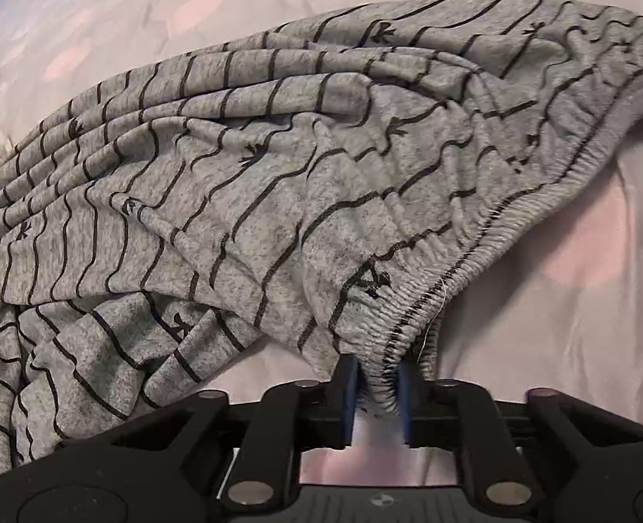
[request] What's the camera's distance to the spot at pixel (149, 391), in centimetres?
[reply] 19
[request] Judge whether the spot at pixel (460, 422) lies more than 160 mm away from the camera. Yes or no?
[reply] No
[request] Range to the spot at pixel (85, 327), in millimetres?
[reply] 199
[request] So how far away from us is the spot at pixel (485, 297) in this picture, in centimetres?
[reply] 19
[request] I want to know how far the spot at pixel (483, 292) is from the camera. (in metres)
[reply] 0.19
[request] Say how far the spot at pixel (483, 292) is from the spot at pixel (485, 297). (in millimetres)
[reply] 3
